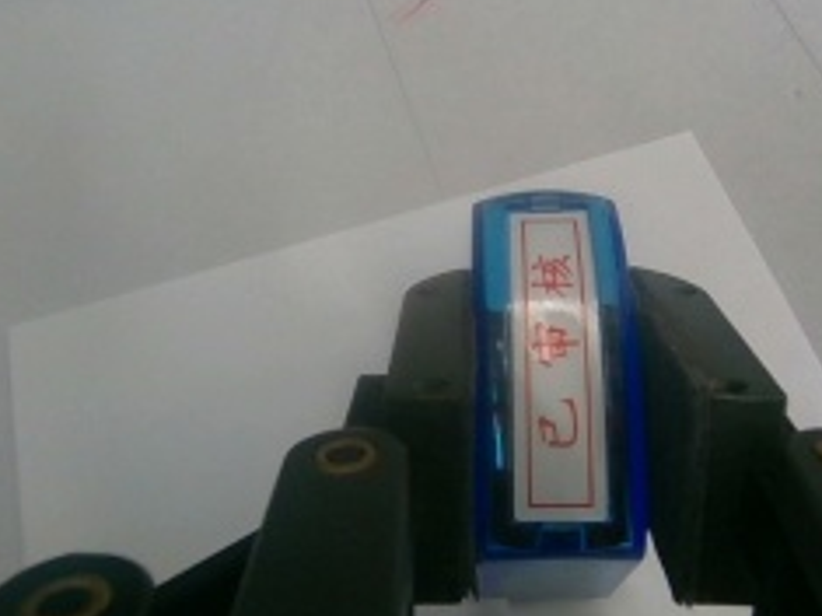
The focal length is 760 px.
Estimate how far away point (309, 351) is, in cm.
14.6
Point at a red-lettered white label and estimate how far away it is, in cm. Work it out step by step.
Location: (550, 264)
Endpoints: (550, 213), (562, 518)
Apparent size = √((562 - 550)² + (518 - 213)²) = 305 px
True size ≈ 3.7 cm
Depth = focal length · true size / apparent size = 760 · 3.7 / 305 = 9.2 cm
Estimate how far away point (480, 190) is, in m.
0.161
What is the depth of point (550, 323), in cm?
8.9
